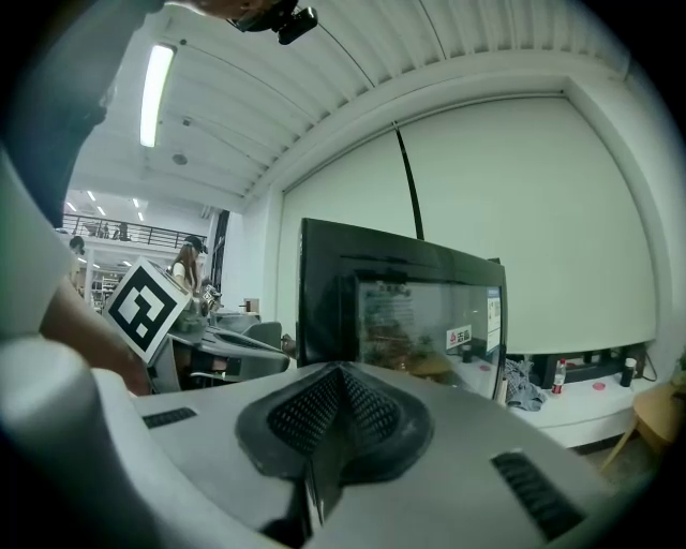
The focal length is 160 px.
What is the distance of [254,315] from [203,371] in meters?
1.904

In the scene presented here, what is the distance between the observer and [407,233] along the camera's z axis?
3.463ft

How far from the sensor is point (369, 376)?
0.284 feet

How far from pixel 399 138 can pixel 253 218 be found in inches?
85.58

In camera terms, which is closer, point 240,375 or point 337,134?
point 240,375

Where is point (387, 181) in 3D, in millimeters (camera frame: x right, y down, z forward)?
(352, -777, 1164)

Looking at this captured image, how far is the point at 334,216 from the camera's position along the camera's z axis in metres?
1.460

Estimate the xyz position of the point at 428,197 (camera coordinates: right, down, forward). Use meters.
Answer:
(0.590, -0.563, 0.987)

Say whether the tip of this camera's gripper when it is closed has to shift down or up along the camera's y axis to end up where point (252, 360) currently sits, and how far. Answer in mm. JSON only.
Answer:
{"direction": "down", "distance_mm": 25}

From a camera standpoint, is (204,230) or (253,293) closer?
(253,293)

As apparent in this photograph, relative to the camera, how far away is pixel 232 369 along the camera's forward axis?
12.0cm

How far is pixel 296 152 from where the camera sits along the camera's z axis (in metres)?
1.563

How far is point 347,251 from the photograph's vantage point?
0.416 ft

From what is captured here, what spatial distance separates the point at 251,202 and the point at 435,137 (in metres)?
2.664

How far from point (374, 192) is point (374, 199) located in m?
0.073

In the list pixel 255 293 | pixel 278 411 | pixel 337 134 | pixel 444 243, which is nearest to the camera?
pixel 278 411

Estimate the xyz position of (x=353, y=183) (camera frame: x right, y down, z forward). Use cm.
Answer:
(8.8, -87.1, 136.4)

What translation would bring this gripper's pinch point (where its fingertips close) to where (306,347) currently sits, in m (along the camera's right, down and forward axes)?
(-0.021, -0.002, 0.006)

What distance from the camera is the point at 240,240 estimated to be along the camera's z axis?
8.048ft

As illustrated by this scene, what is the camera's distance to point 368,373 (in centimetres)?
9.0

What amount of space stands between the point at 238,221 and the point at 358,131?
2586 mm

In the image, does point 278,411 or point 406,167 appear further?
point 406,167

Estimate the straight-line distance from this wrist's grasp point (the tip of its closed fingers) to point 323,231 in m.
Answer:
0.092

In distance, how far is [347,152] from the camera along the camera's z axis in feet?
4.718

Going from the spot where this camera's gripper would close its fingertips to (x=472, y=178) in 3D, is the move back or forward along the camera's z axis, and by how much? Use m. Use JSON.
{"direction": "forward", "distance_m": 0.693}

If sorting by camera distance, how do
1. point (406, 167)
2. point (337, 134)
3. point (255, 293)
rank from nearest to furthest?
point (406, 167) → point (337, 134) → point (255, 293)

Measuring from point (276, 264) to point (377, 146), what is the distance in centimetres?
171.7
